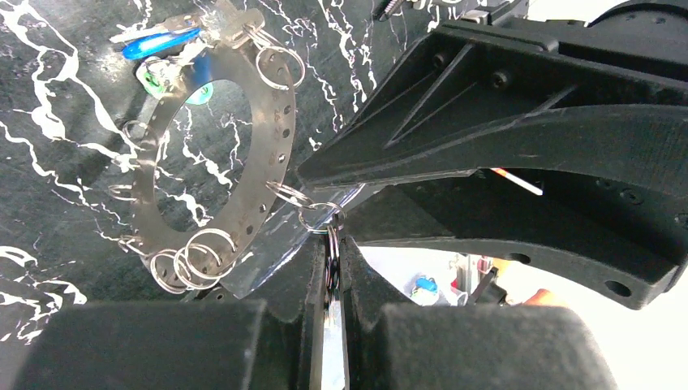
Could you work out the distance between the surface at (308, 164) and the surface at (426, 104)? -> It's about 5.1 centimeters.
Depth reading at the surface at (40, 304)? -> Approximately 24.3 centimeters.
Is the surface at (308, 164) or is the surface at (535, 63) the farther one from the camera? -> The surface at (308, 164) lies farther out.
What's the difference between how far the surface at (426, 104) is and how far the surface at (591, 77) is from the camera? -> The surface at (426, 104) is 3.4 centimeters farther back.
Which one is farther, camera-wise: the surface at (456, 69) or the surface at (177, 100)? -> I'd go with the surface at (177, 100).
